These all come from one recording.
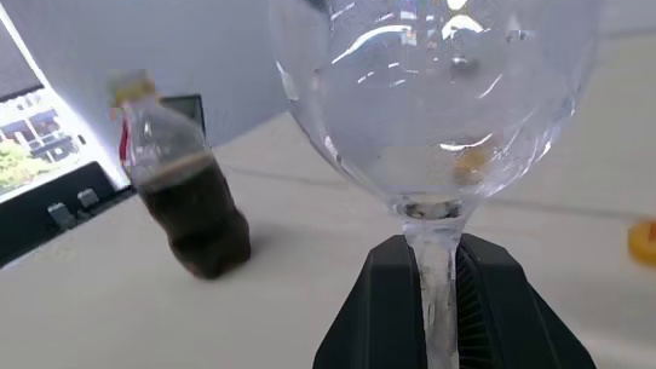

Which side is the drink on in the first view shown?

left

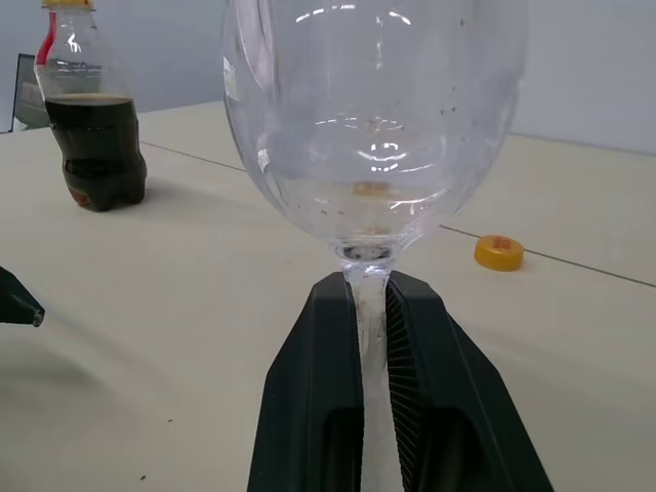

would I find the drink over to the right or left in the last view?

left

